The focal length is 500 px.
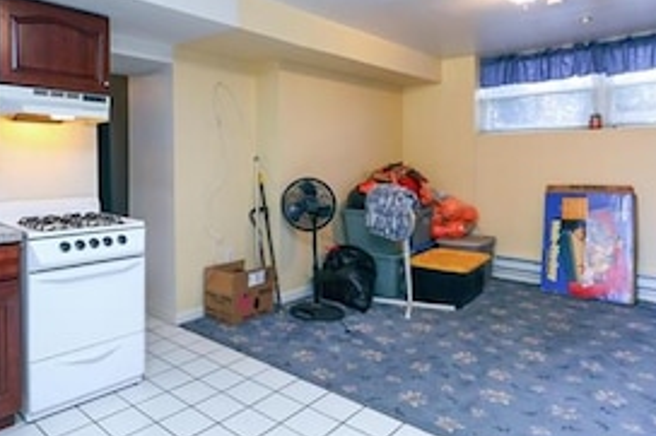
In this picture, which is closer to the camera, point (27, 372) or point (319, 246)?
point (27, 372)

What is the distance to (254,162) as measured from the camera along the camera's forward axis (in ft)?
13.4

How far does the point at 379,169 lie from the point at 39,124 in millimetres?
3303

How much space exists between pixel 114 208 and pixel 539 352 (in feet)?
10.7

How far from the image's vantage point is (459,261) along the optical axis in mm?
4346

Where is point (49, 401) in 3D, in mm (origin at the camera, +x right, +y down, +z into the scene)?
(-1327, 837, 2197)

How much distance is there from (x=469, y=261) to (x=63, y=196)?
3169 millimetres

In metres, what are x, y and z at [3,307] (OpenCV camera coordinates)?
(-1.45, 0.38, 2.00)

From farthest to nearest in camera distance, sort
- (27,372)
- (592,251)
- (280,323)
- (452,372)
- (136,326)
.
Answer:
(592,251) > (280,323) > (452,372) > (136,326) > (27,372)

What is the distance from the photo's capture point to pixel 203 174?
3.65 m

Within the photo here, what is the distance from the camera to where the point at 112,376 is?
96.0 inches

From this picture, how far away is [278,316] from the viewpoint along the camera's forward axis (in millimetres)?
3792

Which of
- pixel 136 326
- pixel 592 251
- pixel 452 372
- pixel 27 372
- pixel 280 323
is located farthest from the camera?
pixel 592 251

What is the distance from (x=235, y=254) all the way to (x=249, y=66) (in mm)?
1547

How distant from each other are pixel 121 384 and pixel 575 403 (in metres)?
2.23

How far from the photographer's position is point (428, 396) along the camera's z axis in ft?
8.80

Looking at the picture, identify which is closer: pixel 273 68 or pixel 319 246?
pixel 273 68

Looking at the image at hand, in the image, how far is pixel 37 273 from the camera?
2.07 m

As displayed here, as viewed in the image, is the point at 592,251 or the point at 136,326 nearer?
the point at 136,326

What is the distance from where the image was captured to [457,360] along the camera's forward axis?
3149 mm

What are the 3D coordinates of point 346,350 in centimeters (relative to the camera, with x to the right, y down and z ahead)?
(4, 78, 320)

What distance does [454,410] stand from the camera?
2.56 m

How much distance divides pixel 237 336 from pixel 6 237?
1.73m
